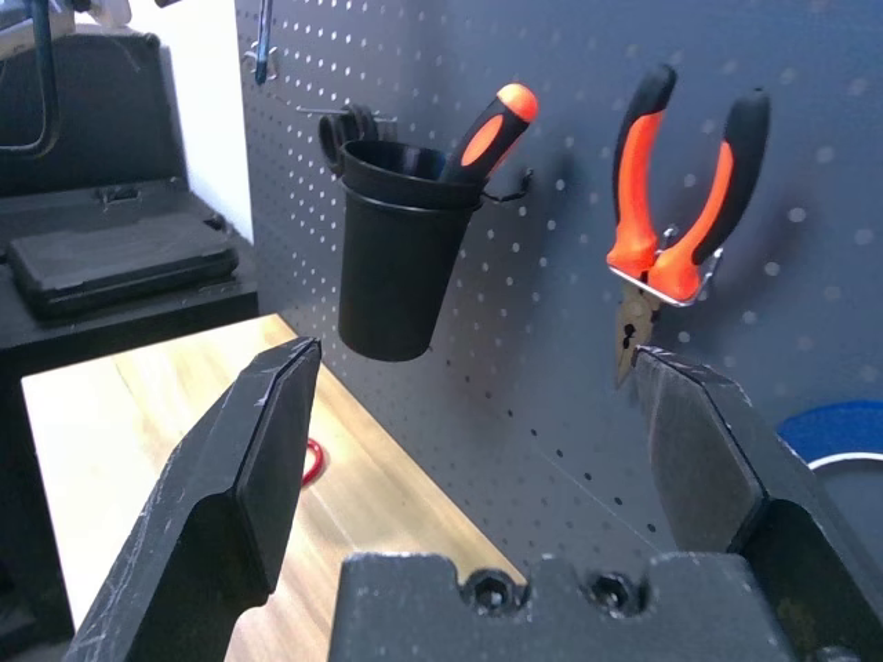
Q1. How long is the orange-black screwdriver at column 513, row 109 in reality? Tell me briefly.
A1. Along its longest axis, the orange-black screwdriver at column 513, row 109 measures 5.6 cm.

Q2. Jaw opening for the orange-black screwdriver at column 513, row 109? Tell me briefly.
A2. The orange-black screwdriver at column 513, row 109 is approximately 2.2 cm in width.

